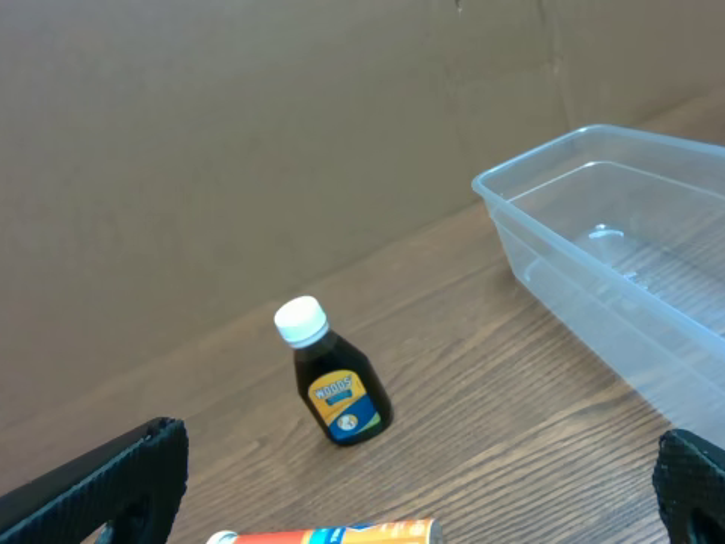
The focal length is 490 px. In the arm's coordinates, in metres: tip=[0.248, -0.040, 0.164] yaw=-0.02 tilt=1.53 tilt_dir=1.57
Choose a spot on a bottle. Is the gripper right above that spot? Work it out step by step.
Bottle: pixel (343, 393)
Going straight down, the gripper lands: below the image
Error right in the image ≈ -0.100 m
Error up in the image ≈ 0.180 m
Image right, in the arm's axes = (cos(yaw), sin(yaw)) = (cos(-0.02), sin(-0.02)) = (1.000, -0.020)
Image up, in the arm's axes = (-sin(yaw), cos(yaw)) = (0.020, 1.000)
Move = error right × image right + error up × image up = -0.100 × (1.000, -0.020) + 0.180 × (0.020, 1.000) = (-0.096, 0.182) m
Target = tip + move = (0.248, -0.040) + (-0.096, 0.182) = (0.152, 0.142) m
Distance to move = √((-0.096)² + 0.182²) = 0.206 m
Lined up (within 0.02 m)? 0.206 ≥ 0.02, so no
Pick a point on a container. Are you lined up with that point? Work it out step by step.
Container: pixel (709, 254)
Going straight down, the gripper lands: below the image
Error right in the image ≈ 0.175 m
Error up in the image ≈ 0.263 m
Image right, in the arm's axes = (cos(yaw), sin(yaw)) = (cos(-0.02), sin(-0.02)) = (1.000, -0.020)
Image up, in the arm's axes = (-sin(yaw), cos(yaw)) = (0.020, 1.000)
Move = error right × image right + error up × image up = 0.175 × (1.000, -0.020) + 0.263 × (0.020, 1.000) = (0.180, 0.260) m
Target = tip + move = (0.248, -0.040) + (0.180, 0.260) = (0.428, 0.220) m
Distance to move = √(0.180² + 0.260²) = 0.316 m
Lined up (within 0.02 m)? 0.316 ≥ 0.02, so no
